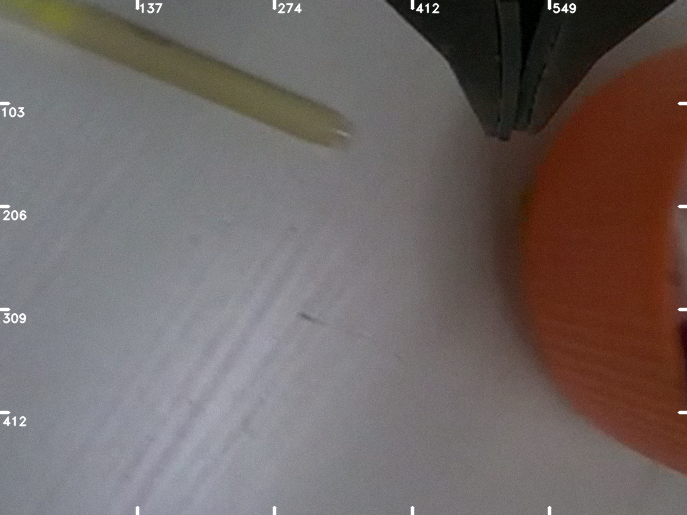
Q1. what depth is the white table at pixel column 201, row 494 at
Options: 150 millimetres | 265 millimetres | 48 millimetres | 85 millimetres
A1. 265 millimetres

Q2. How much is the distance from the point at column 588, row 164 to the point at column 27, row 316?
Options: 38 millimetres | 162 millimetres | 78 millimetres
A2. 162 millimetres

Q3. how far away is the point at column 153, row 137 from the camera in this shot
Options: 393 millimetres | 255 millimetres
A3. 255 millimetres

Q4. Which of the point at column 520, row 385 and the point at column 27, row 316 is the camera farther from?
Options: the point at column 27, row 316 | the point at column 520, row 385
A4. the point at column 520, row 385

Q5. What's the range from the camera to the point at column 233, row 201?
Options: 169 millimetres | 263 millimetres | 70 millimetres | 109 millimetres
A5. 263 millimetres

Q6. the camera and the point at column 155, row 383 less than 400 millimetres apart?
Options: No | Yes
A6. Yes

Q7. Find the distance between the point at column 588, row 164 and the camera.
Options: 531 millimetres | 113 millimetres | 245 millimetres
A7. 245 millimetres

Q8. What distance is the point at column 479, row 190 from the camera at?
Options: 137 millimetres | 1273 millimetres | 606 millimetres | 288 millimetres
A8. 288 millimetres

